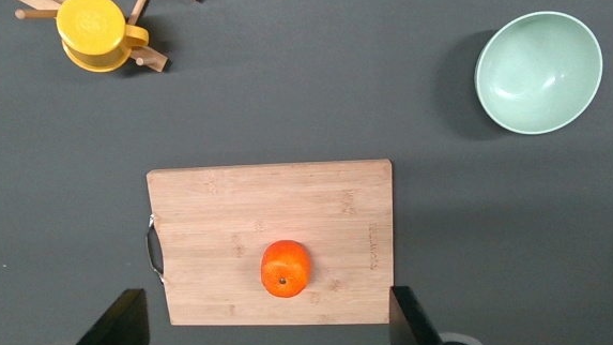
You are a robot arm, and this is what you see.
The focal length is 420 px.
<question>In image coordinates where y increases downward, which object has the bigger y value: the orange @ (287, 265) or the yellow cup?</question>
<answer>The orange.</answer>
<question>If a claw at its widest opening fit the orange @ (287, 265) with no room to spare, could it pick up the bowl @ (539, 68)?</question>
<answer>No.</answer>
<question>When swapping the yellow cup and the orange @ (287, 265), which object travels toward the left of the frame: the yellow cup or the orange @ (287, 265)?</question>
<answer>The orange.</answer>
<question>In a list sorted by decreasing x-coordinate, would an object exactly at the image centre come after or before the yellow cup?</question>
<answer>Before.</answer>
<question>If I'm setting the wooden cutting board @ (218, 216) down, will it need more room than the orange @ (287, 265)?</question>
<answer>Yes.</answer>
